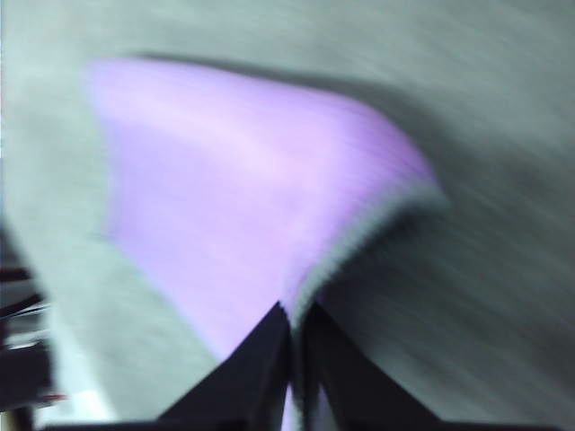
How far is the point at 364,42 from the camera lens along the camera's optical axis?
12.9 centimetres

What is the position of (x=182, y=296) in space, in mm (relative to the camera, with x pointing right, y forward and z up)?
(-59, 213, -43)

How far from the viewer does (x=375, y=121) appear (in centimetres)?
12.5

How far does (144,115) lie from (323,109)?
0.137 m

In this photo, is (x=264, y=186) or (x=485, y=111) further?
(x=264, y=186)

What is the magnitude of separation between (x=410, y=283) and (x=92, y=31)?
1.065 ft

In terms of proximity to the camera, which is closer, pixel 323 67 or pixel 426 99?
pixel 426 99

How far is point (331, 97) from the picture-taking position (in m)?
0.137

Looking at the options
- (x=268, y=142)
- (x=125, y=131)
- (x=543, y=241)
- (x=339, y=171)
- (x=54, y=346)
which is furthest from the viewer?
(x=54, y=346)

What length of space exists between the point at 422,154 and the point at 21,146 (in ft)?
1.921

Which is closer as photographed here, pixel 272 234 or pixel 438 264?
pixel 438 264

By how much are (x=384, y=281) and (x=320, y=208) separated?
0.104 feet

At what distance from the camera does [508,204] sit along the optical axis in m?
0.100

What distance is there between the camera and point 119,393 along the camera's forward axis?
0.294m

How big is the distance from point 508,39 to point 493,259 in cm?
5.4

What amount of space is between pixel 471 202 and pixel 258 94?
3.63 inches

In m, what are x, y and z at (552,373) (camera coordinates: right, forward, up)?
(0.060, 0.094, -0.037)

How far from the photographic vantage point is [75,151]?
36.3 centimetres

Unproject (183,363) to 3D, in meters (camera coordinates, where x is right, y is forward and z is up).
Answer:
(-0.061, 0.224, -0.082)

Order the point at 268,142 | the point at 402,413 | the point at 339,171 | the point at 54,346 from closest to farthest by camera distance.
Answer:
the point at 402,413 < the point at 339,171 < the point at 268,142 < the point at 54,346

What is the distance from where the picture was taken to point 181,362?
0.740 feet

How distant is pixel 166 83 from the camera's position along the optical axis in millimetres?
212

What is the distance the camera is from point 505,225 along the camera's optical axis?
0.101m
